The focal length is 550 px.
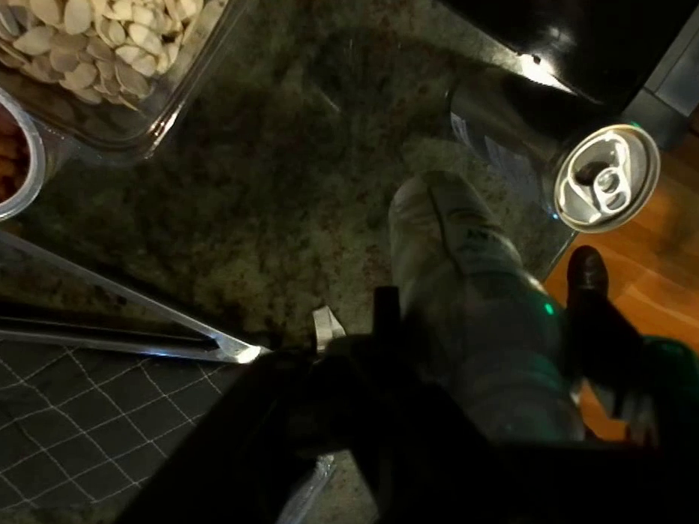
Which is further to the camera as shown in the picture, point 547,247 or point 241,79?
point 547,247

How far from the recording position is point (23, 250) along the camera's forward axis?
0.356 meters

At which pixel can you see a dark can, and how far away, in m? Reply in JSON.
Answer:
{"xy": [608, 179], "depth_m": 0.259}

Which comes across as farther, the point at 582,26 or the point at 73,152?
the point at 582,26

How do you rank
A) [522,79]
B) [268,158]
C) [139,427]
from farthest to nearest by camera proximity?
[139,427]
[268,158]
[522,79]

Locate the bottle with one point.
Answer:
(457, 230)

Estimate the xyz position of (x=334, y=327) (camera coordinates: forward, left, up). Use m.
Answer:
(0.445, 0.012, -0.053)

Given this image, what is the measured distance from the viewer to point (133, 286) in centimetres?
39.7

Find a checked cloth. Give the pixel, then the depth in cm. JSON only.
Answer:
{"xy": [49, 426], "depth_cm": 41.4}

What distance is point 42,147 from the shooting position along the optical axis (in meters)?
0.293

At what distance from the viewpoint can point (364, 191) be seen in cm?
40.4

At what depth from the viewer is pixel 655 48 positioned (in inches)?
15.09

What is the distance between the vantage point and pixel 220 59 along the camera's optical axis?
347mm

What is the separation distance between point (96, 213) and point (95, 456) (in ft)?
0.624

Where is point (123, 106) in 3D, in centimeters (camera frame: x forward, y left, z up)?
(32.6, 12.9, 8.9)

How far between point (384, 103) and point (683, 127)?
241 mm

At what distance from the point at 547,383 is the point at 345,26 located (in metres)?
0.290

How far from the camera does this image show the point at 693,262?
147.4 cm

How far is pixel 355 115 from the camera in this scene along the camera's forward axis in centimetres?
37.8

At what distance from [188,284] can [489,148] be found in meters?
0.234
